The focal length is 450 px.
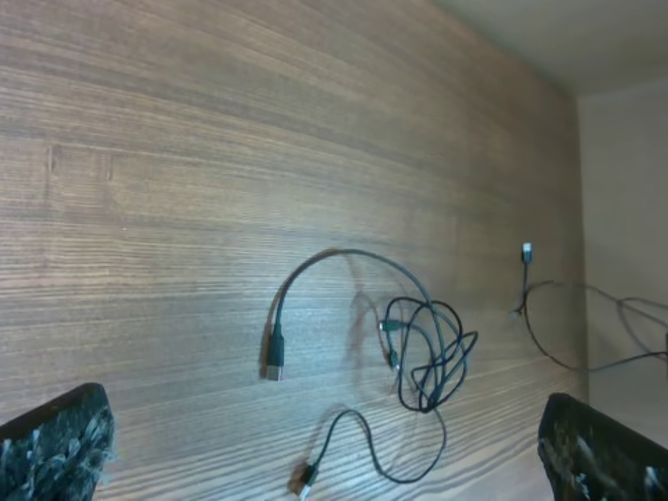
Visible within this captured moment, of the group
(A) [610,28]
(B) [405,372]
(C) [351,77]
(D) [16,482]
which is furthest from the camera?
(A) [610,28]

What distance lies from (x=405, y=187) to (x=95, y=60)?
34.7 cm

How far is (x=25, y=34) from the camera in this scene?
0.945 ft

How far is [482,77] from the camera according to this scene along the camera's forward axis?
681 mm

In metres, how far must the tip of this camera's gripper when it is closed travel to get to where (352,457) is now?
0.410

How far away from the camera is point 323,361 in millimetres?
443

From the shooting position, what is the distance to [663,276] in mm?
836

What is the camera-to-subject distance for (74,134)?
11.98 inches

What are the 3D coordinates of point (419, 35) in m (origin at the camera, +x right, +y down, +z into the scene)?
(0.110, -0.276, 0.578)

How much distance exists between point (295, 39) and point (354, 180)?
0.493 ft

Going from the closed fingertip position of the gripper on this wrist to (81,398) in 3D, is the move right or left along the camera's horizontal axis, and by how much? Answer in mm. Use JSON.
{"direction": "left", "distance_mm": 46}

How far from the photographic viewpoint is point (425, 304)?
0.558 m

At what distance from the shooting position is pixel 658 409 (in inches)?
32.73

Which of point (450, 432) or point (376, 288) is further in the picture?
point (450, 432)

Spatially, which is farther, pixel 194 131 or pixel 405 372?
pixel 405 372

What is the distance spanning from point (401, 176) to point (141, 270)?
0.321m

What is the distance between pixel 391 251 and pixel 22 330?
35.9 centimetres

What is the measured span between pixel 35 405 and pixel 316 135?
32.2 cm

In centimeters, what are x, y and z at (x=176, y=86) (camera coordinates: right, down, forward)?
(-12.5, -12.9, 35.5)

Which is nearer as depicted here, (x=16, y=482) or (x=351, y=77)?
(x=16, y=482)

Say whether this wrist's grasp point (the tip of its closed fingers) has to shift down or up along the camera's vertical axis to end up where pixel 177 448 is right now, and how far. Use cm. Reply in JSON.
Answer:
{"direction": "down", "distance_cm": 11.7}

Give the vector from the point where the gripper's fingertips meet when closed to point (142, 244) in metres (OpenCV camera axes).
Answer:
(-0.140, -0.039, 0.236)

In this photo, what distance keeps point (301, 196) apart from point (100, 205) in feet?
0.590

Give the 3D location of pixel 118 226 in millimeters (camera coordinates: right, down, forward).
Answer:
(-154, -17, 321)

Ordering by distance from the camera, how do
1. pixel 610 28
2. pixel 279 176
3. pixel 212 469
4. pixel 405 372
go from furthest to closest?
1. pixel 610 28
2. pixel 405 372
3. pixel 279 176
4. pixel 212 469

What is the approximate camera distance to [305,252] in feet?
1.427

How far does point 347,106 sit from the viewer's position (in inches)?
19.04
